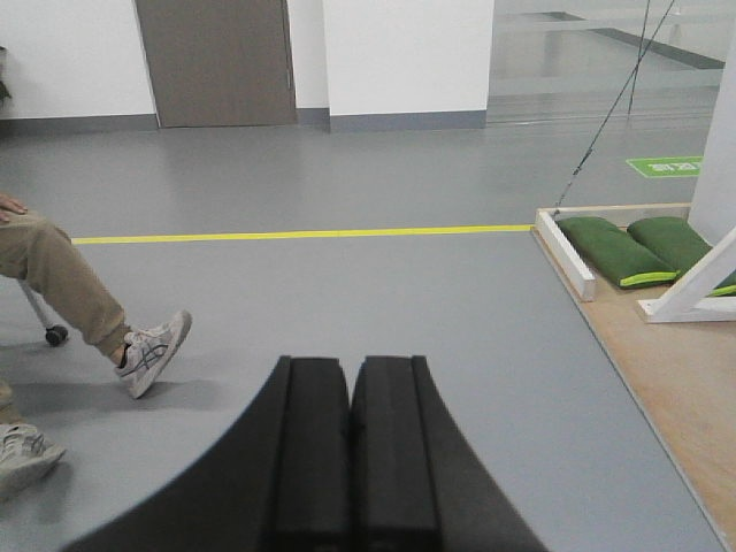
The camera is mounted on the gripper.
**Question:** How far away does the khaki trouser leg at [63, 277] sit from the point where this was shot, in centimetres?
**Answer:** 133.9 centimetres.

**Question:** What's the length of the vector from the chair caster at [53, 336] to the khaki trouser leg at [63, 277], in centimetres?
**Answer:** 42.9 centimetres.

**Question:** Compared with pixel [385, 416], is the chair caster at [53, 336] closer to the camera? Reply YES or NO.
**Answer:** NO.

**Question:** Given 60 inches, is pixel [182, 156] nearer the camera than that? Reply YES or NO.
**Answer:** NO.

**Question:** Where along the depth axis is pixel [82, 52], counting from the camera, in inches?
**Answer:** 141.5 inches.

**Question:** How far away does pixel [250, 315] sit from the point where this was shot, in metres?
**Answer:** 1.776 metres.

